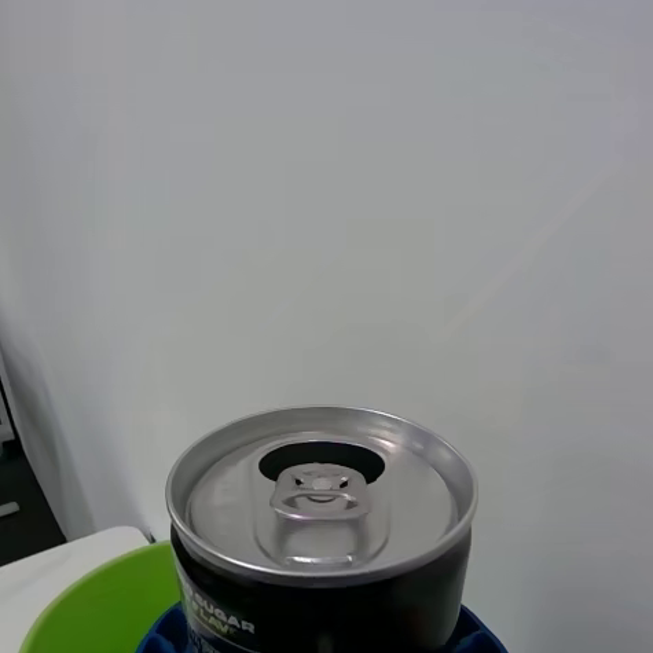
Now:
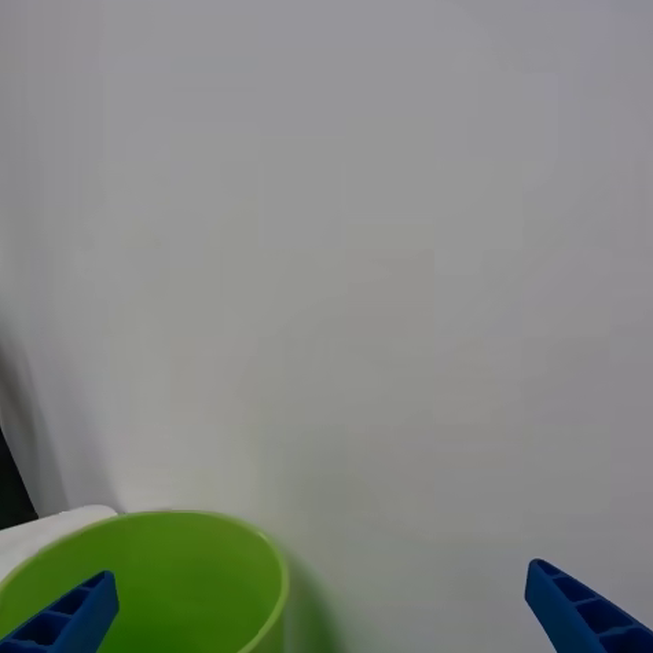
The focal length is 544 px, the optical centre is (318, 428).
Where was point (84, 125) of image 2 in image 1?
[89, 148]
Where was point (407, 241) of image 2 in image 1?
[438, 254]
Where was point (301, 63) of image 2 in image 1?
[312, 73]
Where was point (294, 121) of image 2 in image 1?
[308, 134]
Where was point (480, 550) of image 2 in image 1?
[535, 576]
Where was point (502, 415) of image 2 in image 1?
[554, 435]
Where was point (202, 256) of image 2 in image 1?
[217, 275]
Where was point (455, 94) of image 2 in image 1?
[485, 96]
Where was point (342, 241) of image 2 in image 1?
[367, 256]
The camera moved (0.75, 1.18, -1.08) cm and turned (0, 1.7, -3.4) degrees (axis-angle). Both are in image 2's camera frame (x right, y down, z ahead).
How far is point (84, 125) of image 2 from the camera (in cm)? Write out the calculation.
Same point in image 1: (89, 148)
Lens distortion: small
With the camera's turn undone = (89, 148) rotated by (0, -1.7, 3.4) degrees = (87, 131)
Parallax in y = 131 - 125 = 6 px, too small to triangulate
Depth by eye: about 51.7 cm
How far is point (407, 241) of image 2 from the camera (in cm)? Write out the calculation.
Same point in image 1: (438, 254)
Lens distortion: small
With the camera's turn undone = (438, 254) rotated by (0, -1.7, 3.4) degrees = (431, 262)
Parallax in x = 431 - 407 = 24 px
Pixels from centre = 431 - 318 = 113 px
Depth = (focal length * move right - pixels from centre * move ahead) / parallax = (544 * 0.75 - 113 * (-1.08)) / 24 = (408 - (-122.04)) / 24 = 530.04 / 24 = 22.1 cm
